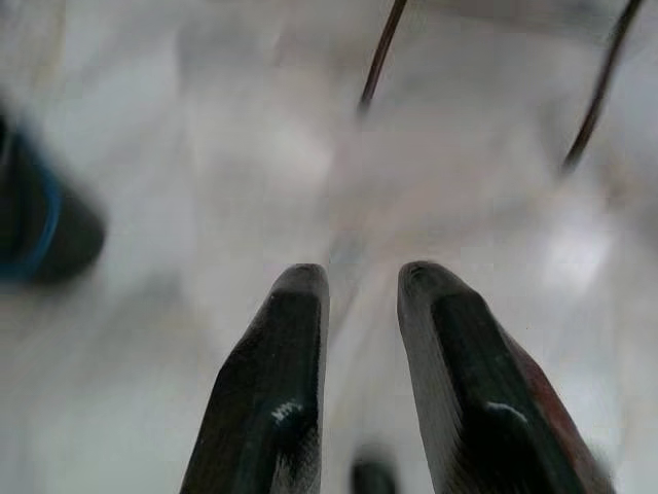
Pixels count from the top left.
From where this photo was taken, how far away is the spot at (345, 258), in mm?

About 752 mm.

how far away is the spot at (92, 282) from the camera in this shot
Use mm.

About 812 mm.

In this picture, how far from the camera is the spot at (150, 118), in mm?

About 864 mm.

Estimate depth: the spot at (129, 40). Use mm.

About 940 mm.

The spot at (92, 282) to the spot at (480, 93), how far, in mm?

About 857 mm.

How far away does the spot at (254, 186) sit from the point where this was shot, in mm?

About 806 mm.

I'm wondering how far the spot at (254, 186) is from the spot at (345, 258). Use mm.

About 228 mm.

